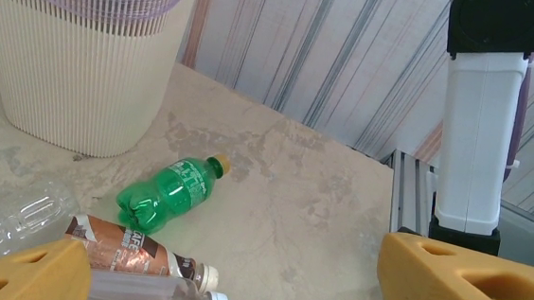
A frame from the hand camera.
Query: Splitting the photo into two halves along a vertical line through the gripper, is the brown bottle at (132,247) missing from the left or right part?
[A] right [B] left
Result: A
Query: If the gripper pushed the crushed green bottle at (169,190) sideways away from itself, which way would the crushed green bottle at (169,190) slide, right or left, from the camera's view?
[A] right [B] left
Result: B
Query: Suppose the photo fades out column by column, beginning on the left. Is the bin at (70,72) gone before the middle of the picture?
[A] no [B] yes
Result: B
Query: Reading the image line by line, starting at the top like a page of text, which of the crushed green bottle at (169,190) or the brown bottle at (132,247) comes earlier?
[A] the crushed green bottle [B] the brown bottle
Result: A
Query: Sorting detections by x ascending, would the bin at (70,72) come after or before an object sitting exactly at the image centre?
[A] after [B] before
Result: B
